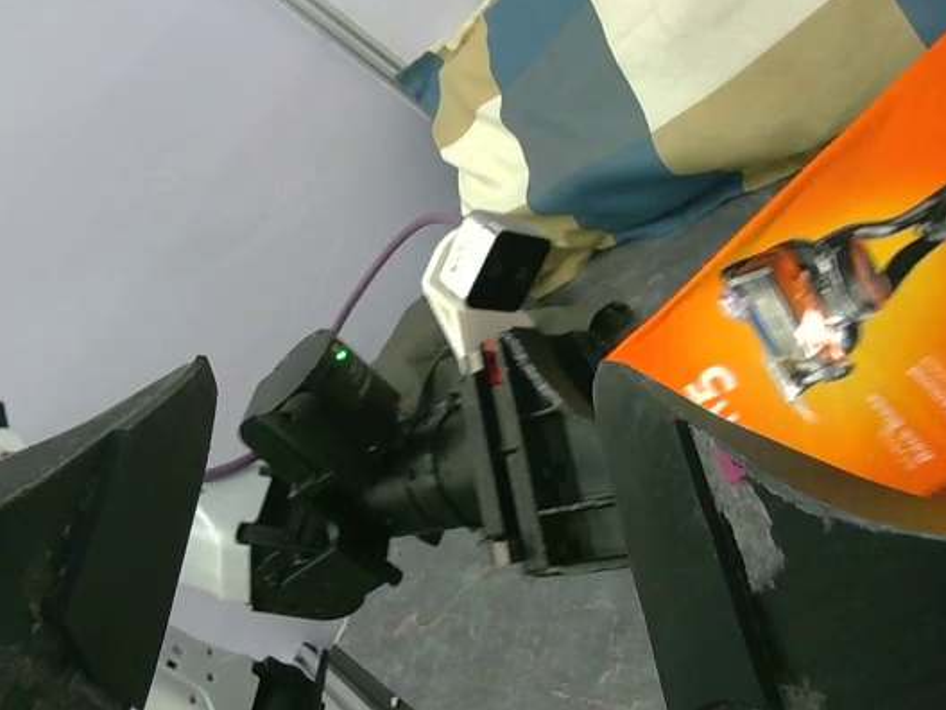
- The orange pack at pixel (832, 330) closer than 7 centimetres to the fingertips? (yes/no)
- No.
